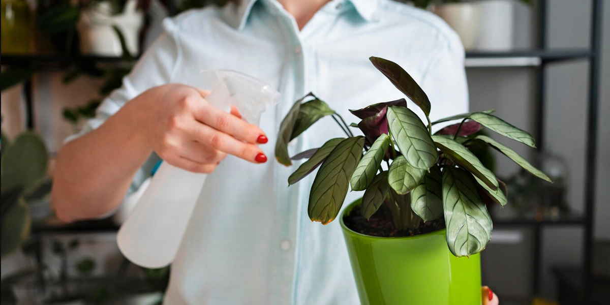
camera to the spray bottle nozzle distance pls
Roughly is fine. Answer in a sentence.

It's 59 cm away.

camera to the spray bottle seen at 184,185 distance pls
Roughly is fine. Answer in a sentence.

It's 66 cm away.

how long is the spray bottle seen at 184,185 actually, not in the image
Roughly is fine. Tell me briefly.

around 25 cm

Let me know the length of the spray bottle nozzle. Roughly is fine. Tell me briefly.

Somewhere around 8 cm.

